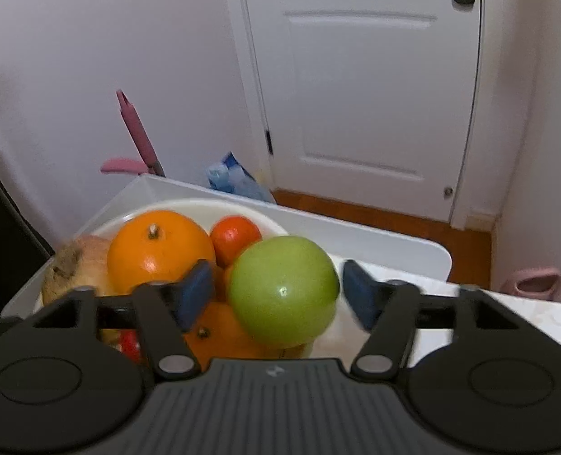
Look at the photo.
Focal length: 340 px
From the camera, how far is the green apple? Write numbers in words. Twelve centimetres.
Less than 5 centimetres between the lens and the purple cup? Not in frame.
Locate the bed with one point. No bed in view.
